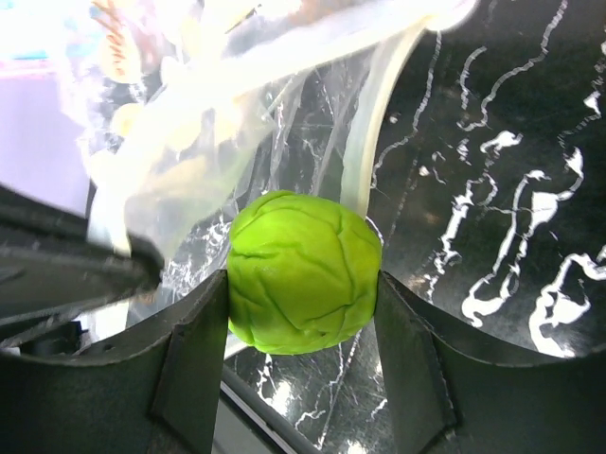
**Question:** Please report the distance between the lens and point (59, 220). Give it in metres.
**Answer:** Depth: 0.106 m.

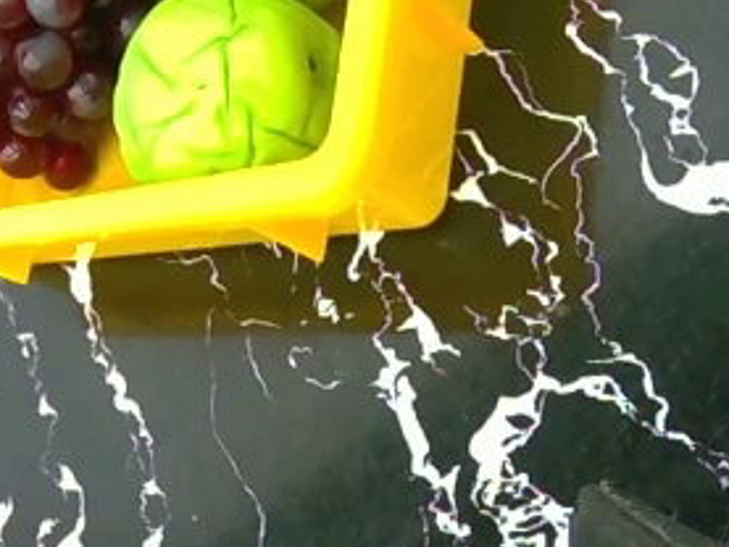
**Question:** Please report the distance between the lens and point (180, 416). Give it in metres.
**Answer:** Depth: 0.343 m.

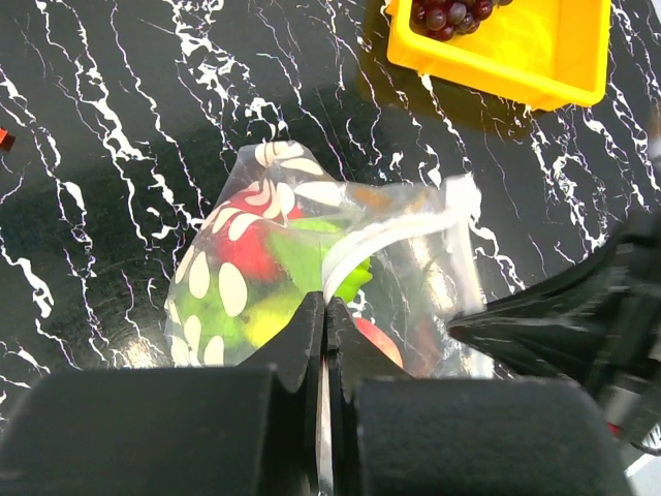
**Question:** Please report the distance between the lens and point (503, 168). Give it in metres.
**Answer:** Depth: 0.464 m.

